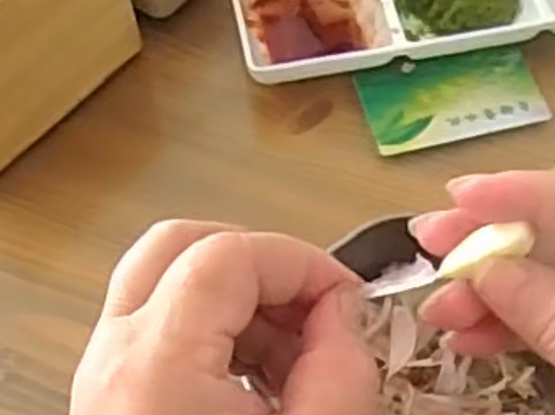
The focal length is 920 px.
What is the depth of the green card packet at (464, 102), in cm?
45.0
